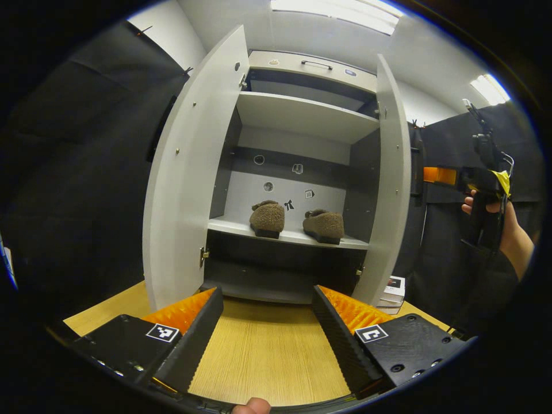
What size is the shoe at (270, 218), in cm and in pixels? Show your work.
Real size ≈ 8.3 cm
Edges: (250, 216), (284, 220)
Size in the image = √((284 - 250)² + (220 - 216)²) = 34 px
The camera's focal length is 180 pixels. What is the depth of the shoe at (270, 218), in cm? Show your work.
Depth = focal length × real size / size in the image = 180 × 8.3 / 34 = 43.9 cm
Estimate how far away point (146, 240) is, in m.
0.211
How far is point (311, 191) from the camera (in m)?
0.781
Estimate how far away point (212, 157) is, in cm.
42.4
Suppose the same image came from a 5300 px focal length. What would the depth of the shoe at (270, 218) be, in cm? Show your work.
Depth = focal length × real size / size in the image = 5300 × 8.3 / 34 = 1293.8 cm
